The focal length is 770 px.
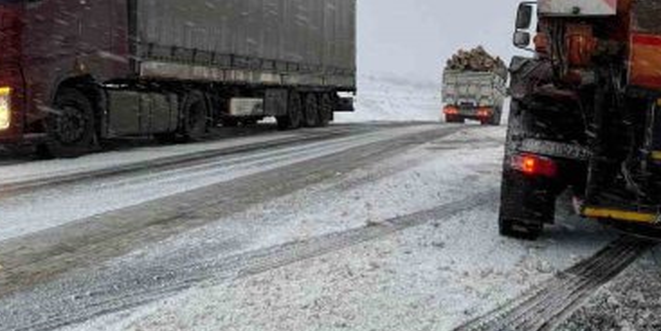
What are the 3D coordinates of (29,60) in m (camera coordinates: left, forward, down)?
(3.94, 10.29, -1.39)

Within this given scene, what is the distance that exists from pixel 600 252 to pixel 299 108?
15463 mm

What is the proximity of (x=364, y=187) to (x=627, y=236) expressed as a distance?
2.89 meters

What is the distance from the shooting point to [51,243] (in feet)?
17.4

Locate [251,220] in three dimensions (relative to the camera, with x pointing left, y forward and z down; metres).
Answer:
(0.63, 6.30, 0.44)

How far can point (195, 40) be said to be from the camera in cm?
1426

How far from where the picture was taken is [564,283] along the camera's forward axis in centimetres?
472

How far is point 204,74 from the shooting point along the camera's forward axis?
48.3 ft

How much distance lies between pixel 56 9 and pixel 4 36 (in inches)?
36.5

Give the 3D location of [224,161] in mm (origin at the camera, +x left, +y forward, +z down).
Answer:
(1490, 11006, -72)

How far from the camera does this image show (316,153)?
12.4 meters

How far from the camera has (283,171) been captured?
383 inches

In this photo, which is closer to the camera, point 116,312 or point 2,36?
point 116,312

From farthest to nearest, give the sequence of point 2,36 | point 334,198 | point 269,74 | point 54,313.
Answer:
point 269,74 → point 2,36 → point 334,198 → point 54,313

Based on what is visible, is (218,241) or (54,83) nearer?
(218,241)

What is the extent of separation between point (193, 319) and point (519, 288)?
1.92 m

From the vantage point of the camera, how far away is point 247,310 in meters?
3.85

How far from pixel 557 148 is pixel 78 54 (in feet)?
25.3

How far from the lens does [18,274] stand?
14.8ft

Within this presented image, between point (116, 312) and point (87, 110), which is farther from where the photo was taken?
point (87, 110)

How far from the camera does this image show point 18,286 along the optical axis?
4239mm

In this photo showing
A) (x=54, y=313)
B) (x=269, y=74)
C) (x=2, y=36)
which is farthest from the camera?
(x=269, y=74)

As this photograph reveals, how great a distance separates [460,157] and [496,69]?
20765mm
